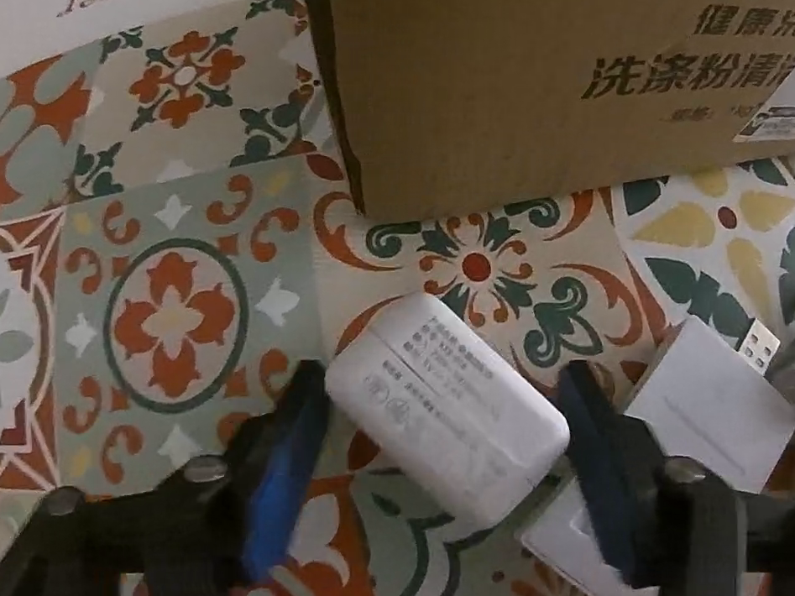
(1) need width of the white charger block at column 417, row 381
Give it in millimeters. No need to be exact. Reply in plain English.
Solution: The physical width of the white charger block at column 417, row 381 comes out to 27mm.
